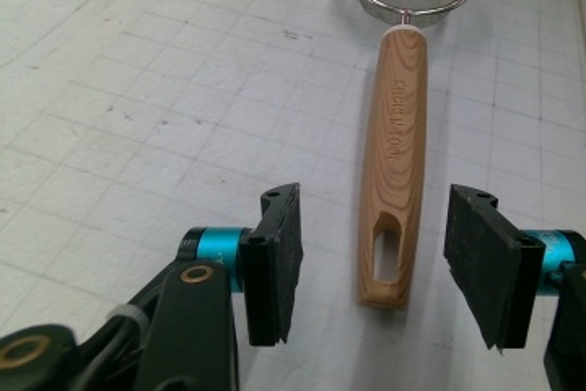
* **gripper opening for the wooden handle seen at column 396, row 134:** 2.1 cm.
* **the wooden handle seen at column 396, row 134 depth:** 13.2 cm.
